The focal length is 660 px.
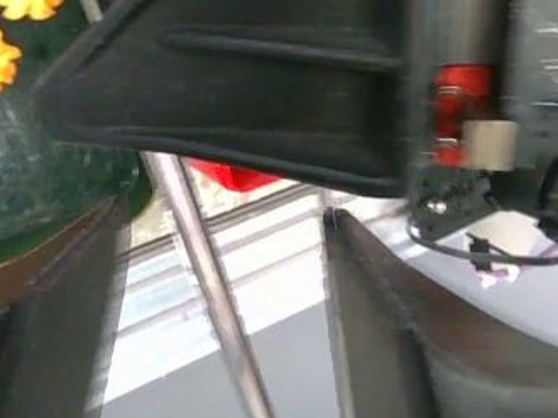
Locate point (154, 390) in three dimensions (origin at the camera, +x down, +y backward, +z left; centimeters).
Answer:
(12.7, -48.0, 8.8)

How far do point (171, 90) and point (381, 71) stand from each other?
42 mm

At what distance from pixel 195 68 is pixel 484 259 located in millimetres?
515

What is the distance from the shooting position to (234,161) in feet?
0.421

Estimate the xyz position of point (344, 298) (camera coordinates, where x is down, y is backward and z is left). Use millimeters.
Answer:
(15, -114, -11)

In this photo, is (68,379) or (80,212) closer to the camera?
(68,379)

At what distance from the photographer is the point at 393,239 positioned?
550 mm

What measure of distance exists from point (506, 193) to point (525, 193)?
0.021 metres

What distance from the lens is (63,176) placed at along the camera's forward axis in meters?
0.402

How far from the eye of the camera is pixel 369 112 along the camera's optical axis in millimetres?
121

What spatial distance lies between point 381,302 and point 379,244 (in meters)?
0.028

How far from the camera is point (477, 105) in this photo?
11.4cm

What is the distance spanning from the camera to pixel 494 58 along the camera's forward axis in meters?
0.114

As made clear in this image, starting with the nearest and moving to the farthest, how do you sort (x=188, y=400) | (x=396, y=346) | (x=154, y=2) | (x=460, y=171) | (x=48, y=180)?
(x=396, y=346), (x=154, y=2), (x=48, y=180), (x=188, y=400), (x=460, y=171)

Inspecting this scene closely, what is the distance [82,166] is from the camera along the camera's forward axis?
0.406 meters

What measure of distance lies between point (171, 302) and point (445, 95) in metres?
0.375

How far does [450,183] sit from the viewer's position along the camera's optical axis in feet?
1.811

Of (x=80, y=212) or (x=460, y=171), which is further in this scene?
(x=460, y=171)

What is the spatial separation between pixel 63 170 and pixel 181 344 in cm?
15.7

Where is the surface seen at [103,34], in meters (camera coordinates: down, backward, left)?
(-0.034, -0.125, 0.034)

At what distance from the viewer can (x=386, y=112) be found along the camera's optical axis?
120 mm

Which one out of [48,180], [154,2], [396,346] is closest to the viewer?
[396,346]

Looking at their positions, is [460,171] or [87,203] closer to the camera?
[87,203]
